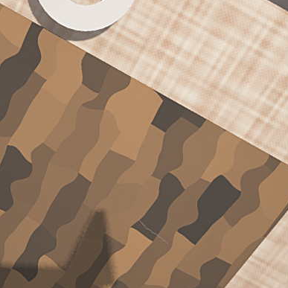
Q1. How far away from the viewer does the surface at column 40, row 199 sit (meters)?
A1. That's 0.287 m.

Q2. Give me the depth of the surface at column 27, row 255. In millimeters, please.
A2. 300 mm from the camera.

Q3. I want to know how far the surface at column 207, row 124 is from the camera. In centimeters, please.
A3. Close to 27.5 cm.

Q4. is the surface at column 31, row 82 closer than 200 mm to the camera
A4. no

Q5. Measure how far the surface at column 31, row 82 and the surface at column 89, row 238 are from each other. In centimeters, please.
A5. Estimated: 11.6 cm.

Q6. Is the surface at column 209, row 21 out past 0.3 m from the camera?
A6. no

